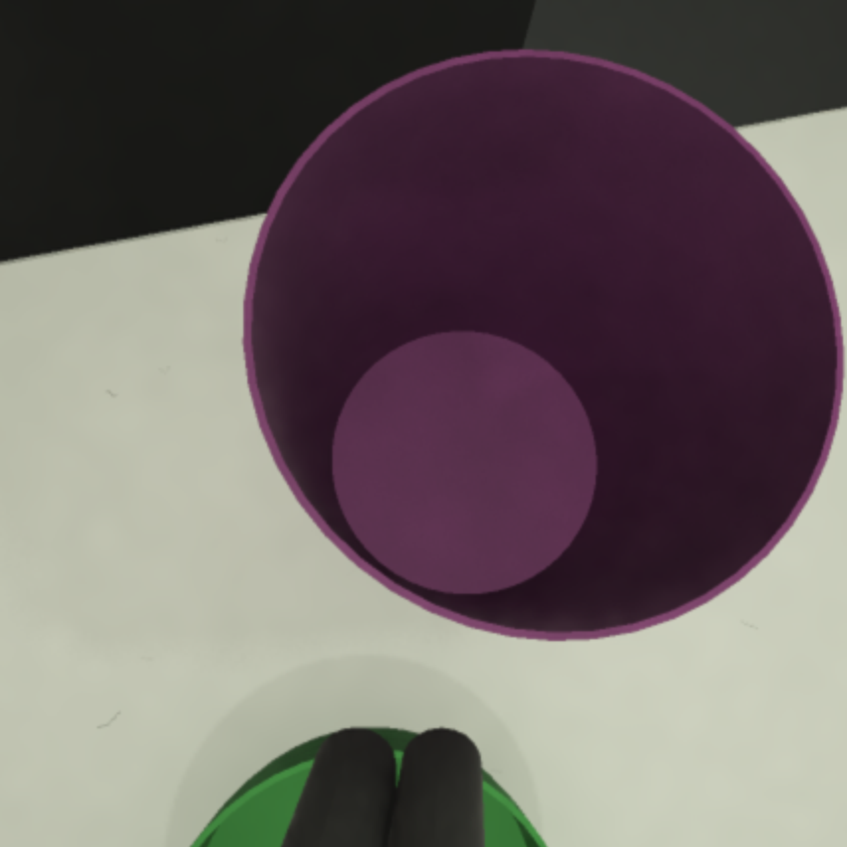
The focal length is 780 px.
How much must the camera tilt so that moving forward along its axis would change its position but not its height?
77°
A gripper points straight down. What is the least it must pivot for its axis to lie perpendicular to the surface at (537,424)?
0°
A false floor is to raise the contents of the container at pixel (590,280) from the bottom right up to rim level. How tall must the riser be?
10.7 cm
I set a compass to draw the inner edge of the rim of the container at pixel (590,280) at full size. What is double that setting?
8.3 cm
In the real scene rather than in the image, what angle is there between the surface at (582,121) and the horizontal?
89°
